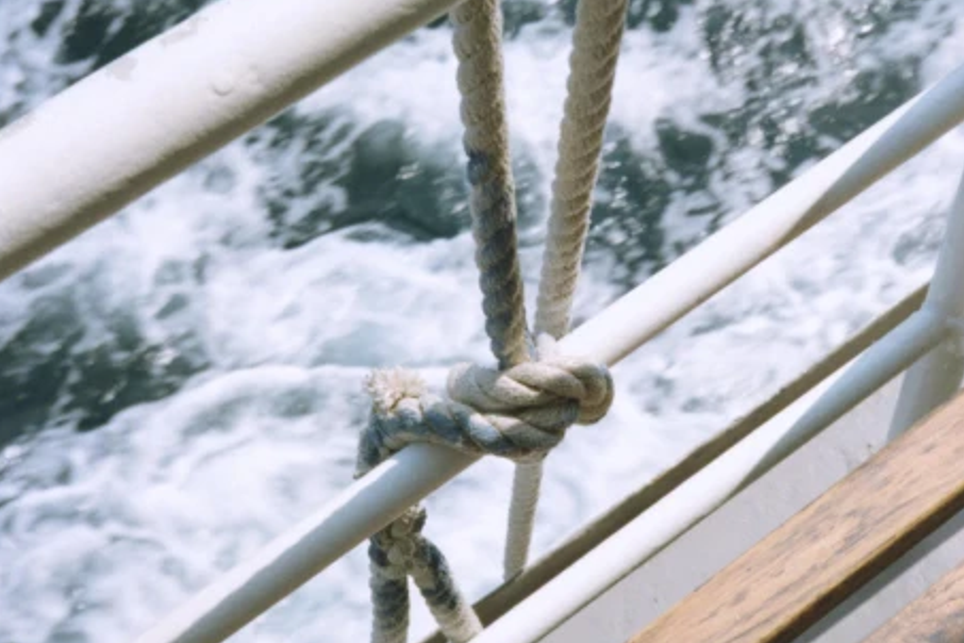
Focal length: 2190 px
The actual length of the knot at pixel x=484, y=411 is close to 0.18 metres.
